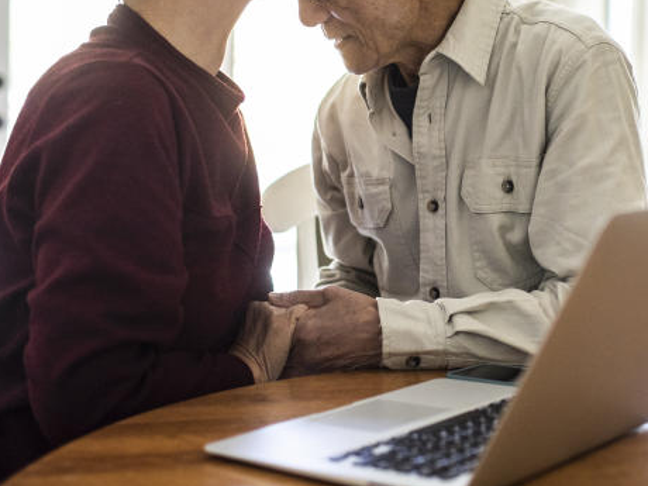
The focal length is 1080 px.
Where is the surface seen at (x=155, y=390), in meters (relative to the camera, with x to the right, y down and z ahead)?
(-0.17, 0.15, 1.12)

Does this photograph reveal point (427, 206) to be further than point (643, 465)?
Yes

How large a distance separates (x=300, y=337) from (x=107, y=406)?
297mm

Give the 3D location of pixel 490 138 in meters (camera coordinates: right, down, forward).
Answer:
(0.24, -0.15, 1.56)

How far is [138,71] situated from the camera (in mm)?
1154

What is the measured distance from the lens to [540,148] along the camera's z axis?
153 centimetres

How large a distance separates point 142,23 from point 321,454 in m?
0.64

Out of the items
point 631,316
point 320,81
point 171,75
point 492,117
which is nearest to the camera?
point 631,316

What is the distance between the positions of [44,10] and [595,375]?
4.94 meters

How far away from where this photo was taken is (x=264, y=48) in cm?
553

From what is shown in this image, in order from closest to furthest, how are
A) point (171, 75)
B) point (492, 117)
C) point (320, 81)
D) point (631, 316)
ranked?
point (631, 316), point (171, 75), point (492, 117), point (320, 81)

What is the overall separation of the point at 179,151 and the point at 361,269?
2.24 ft

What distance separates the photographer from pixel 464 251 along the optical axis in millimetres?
1614

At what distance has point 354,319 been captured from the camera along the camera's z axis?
4.32 ft

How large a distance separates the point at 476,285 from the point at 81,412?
71 centimetres

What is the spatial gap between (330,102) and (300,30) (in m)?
3.83

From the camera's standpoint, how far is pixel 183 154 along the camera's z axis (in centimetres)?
120

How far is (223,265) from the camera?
1278mm

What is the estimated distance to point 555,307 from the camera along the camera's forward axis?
4.41ft

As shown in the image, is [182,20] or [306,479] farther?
[182,20]

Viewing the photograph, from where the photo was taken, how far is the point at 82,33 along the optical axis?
5.38 meters

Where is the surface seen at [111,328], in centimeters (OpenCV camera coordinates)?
(-20, 8, 105)

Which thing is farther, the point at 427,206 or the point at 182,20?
the point at 427,206
